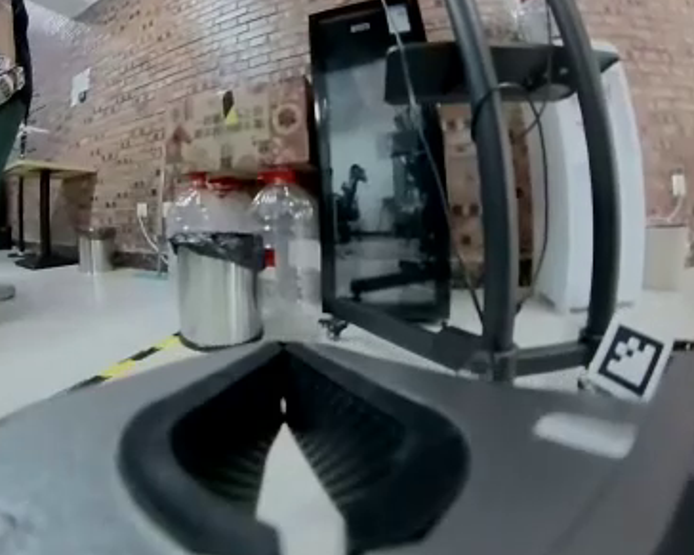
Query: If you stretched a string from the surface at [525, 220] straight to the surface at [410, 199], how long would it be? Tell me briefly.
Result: They're about 601 mm apart.
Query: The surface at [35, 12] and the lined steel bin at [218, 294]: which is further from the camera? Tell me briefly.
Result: The surface at [35, 12] is the more distant one.
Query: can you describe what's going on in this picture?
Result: it's an indoor room with patterned brick walls and a pale floor, seen from behind a dark gripper part with a light pointed tip. a shiny metal bin with a black liner stands in front of some big clear bottles with red tops. to the right there's a tall black glass-fronted cabinet and a dark metal frame with a black and white marker near its base.
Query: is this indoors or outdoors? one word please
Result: indoors
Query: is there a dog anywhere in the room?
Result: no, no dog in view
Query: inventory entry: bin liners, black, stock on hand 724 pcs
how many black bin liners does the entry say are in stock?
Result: the entry lists 724 pcs in stock.
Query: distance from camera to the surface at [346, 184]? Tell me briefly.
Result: Close to 820 mm.
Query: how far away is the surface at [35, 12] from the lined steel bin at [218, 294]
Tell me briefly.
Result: About 4797 mm, straight-line.
